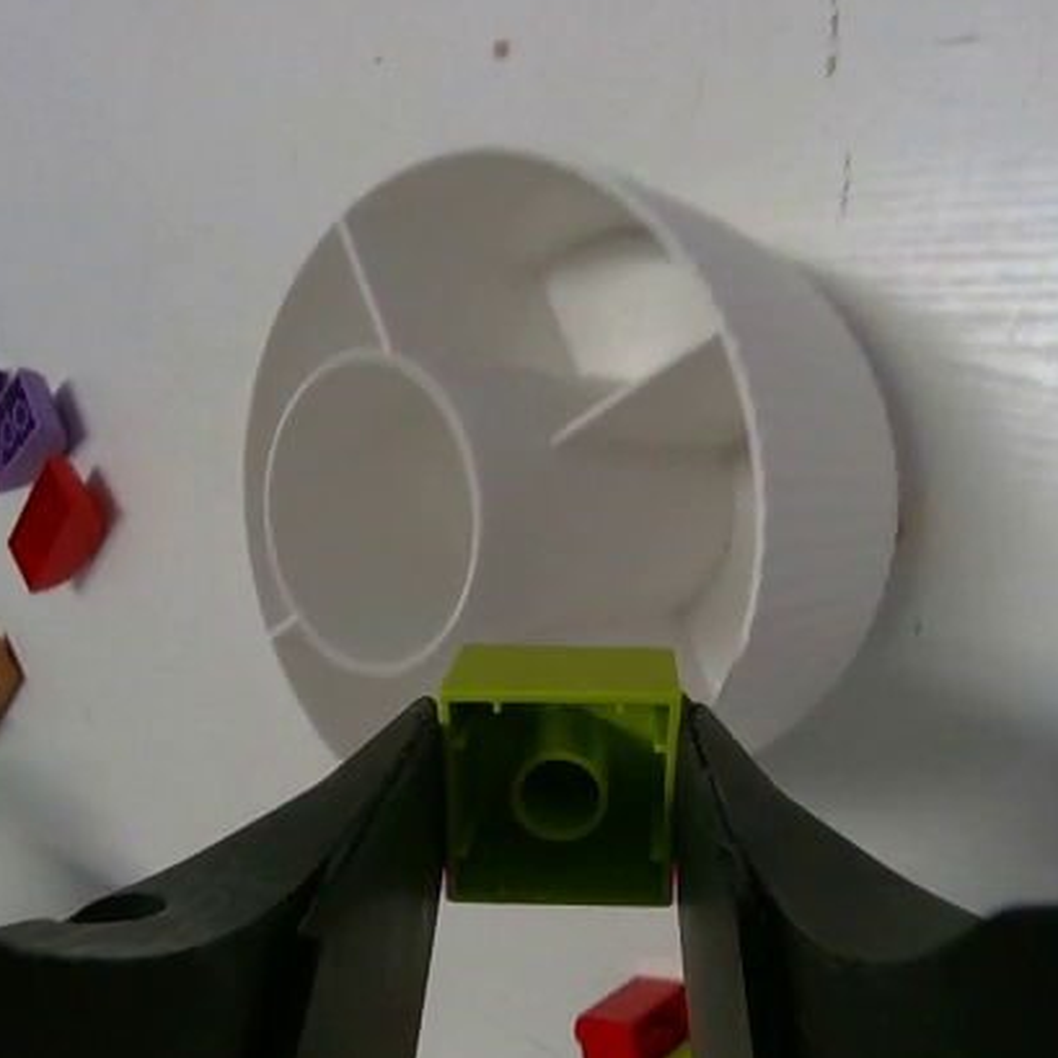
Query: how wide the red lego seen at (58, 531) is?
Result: About 4.1 cm
